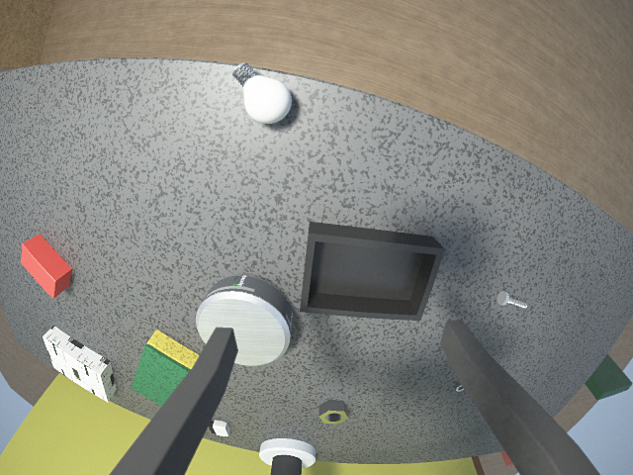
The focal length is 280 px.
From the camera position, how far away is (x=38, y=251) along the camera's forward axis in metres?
0.217

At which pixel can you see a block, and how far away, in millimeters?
(45, 265), 218 millimeters

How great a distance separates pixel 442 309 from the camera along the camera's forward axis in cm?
25.5

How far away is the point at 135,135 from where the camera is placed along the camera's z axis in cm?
19.7

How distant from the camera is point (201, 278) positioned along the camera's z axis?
0.246m

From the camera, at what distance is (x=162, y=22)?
0.831m

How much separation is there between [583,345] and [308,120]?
52.3 cm

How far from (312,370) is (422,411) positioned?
183mm

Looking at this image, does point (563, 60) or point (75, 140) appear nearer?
point (75, 140)

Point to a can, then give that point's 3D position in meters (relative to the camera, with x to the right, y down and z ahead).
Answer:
(248,318), at (-0.055, 0.065, 0.218)

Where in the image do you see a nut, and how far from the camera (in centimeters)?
(333,408), 29.6 centimeters

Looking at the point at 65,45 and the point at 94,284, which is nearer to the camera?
the point at 94,284

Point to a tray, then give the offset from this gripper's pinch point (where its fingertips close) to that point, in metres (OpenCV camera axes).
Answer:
(368,272), offset (0.033, -0.016, 0.116)

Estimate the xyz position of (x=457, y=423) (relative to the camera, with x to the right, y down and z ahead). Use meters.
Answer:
(0.223, 0.293, 0.342)

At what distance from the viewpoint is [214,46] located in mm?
889

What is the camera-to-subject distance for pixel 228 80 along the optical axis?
0.600ft

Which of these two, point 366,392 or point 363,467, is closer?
point 366,392

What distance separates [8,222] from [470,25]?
1.497 metres

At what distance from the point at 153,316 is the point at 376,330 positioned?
0.237 metres

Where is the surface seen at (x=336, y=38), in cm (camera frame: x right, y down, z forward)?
(7.6, -75.0, 88.3)

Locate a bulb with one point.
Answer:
(263, 95)

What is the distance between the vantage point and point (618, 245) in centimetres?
22.6

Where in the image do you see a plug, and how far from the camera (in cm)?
[220,427], 32.5 cm
